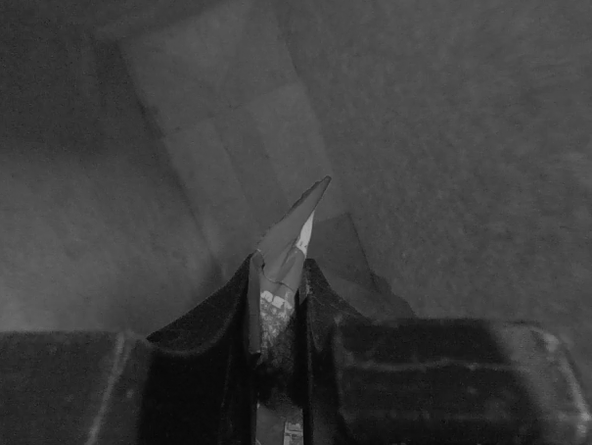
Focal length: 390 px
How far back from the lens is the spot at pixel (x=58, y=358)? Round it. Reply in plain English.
The distance from the camera to the spot at pixel (x=58, y=358) comes out to 3 cm.
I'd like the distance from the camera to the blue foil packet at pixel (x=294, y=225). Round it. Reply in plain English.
The blue foil packet at pixel (x=294, y=225) has a depth from the camera of 12 cm.
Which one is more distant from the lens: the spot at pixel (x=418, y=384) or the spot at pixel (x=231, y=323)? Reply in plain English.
When the spot at pixel (x=418, y=384) and the spot at pixel (x=231, y=323) are compared by camera distance, the farther is the spot at pixel (x=231, y=323).
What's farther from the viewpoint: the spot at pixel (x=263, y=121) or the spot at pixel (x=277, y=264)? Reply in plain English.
Of the spot at pixel (x=263, y=121) and the spot at pixel (x=277, y=264), the one farther from the camera is the spot at pixel (x=263, y=121).
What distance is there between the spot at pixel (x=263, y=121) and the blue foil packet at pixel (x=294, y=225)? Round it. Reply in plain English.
The 3D distance between the spot at pixel (x=263, y=121) and the blue foil packet at pixel (x=294, y=225) comes to 23 cm.
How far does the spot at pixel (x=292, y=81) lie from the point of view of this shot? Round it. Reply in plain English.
Along the camera's viewing axis, the spot at pixel (x=292, y=81) is 33 cm out.
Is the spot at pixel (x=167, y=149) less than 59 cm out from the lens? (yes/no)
yes
